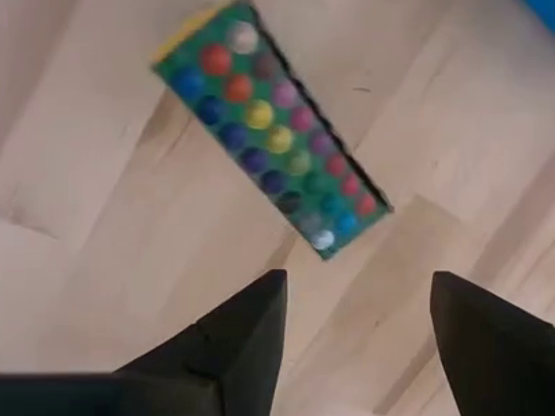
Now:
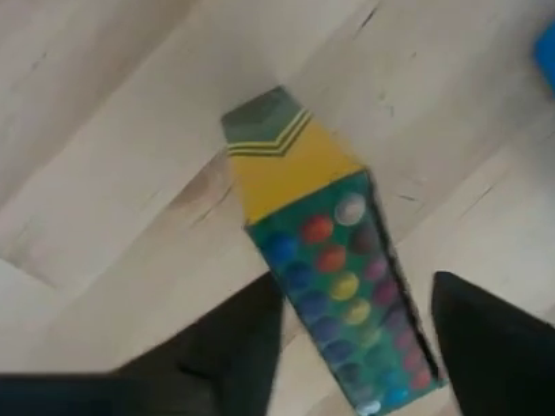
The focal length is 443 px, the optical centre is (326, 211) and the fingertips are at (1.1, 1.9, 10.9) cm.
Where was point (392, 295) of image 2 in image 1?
[311, 122]
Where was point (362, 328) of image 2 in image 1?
[290, 156]
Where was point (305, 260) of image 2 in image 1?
[214, 93]
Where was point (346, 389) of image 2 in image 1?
[293, 220]
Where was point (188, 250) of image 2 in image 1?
[169, 180]
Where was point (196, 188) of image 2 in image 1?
[160, 119]
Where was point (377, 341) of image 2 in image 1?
[309, 168]
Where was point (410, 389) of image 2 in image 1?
[357, 216]
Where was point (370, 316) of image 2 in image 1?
[294, 143]
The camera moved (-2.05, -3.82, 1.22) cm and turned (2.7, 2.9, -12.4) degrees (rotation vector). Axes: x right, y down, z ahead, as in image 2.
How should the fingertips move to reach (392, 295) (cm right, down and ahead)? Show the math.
Match in image 1: (311, 122)
Lens distortion: small
Without the rotation = (311, 122) rotated by (-2.7, -2.9, 12.4) degrees = (306, 140)
Shift in y = 140 − 295 = -155 px
Pixels from centre = 140 − 211 = -71 px
Depth = (focal length × move down − pixels from centre × move ahead) ÷ shift = (443 × (-3.82) − (-71) × 1.22) ÷ (-155) = (-1692.26 − (-86.62)) ÷ (-155) = -1605.64 ÷ (-155) = 10.4 cm
Right of the camera = (x − centre x) × depth ÷ focal length = (392 − 326) × 10.4 ÷ 443 = 1.5 cm
Down from the camera = (y − centre y) × depth ÷ focal length = (295 − 211) × 10.4 ÷ 443 = 2.0 cm
From the fingertips = (right, down, depth) − fingertips = (1.5, 2.0, 10.4) − (1.1, 1.9, 10.9) = (0.4, 0.1, -0.5) cm
Between the fingers? yes
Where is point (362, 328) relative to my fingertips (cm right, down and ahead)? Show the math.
Match in image 1: (290, 156)
Lens distortion: small
Without the rotation = (290, 156) rotated by (-2.7, -2.9, 12.4) degrees = (278, 168)
Shift in y = 168 − 328 = -160 px
Pixels from centre = 168 − 211 = -43 px
Depth = (focal length × move down − pixels from centre × move ahead) ÷ shift = (443 × (-3.82) − (-43) × 1.22) ÷ (-160) = (-1692.26 − (-52.46)) ÷ (-160) = -1639.8 ÷ (-160) = 10.2 cm
Right of the camera = (x − centre x) × depth ÷ focal length = (362 − 326) × 10.2 ÷ 443 = 0.8 cm
Down from the camera = (y − centre y) × depth ÷ focal length = (328 − 211) × 10.2 ÷ 443 = 2.7 cm
From the fingertips = (right, down, depth) − fingertips = (0.8, 2.7, 10.2) − (1.1, 1.9, 10.9) = (-0.3, 0.8, -0.7) cm
Between the fingers? yes
